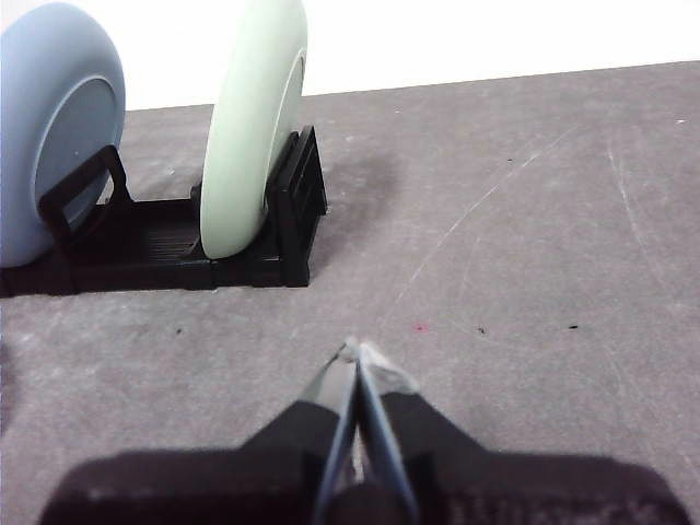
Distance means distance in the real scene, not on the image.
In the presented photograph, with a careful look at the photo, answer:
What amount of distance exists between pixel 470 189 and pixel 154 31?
1.797 ft

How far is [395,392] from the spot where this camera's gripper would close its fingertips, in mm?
34

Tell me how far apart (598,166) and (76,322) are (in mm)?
452

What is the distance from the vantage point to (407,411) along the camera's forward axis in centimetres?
9.2

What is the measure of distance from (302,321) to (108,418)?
123 millimetres

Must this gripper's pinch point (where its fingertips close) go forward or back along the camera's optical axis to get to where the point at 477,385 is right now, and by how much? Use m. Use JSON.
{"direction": "forward", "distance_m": 0.132}

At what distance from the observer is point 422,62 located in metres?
0.71

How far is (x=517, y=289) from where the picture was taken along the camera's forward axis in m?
0.33

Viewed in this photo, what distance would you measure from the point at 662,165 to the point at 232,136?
1.259 ft

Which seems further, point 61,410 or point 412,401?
point 61,410

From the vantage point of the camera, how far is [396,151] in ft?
1.77

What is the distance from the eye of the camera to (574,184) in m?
0.43

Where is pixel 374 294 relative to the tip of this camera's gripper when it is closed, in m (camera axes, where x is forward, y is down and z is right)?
(0.206, -0.003, 0.011)

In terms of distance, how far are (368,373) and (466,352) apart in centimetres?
19.0

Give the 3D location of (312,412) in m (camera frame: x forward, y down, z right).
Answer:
(0.091, 0.028, -0.009)

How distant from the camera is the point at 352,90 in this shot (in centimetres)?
74.3

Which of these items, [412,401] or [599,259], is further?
[599,259]

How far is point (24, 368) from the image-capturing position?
0.32m

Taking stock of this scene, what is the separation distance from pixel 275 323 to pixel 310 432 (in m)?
0.25

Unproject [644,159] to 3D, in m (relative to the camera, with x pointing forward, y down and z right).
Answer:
(0.457, -0.094, 0.264)

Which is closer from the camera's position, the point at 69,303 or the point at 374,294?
the point at 374,294

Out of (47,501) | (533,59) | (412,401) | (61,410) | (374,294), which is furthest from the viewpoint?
(533,59)

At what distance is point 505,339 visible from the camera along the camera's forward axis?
0.955 ft

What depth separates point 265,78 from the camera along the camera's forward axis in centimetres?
26.9

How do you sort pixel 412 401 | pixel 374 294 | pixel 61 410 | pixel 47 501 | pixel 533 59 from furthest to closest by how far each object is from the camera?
1. pixel 533 59
2. pixel 374 294
3. pixel 61 410
4. pixel 47 501
5. pixel 412 401

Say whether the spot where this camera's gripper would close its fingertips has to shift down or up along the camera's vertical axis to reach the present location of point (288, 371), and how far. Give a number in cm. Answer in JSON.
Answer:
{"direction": "down", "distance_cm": 3.9}

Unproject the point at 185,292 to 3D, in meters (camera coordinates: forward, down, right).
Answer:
(0.367, 0.023, -0.129)
